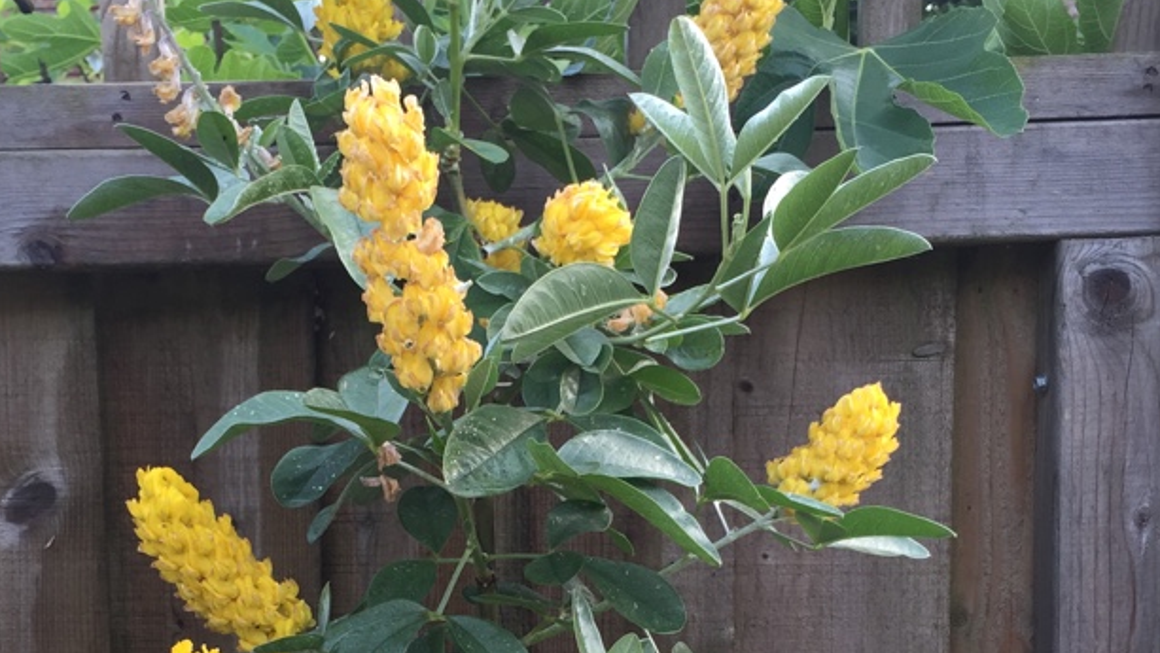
Prompt: I'm curious how wide the flower cluster at (x=405, y=243) is.
Response: approx. 1.8 inches

Prompt: I'd like the real length of the flower cluster at (x=405, y=243), please.
Response: approx. 6.8 inches

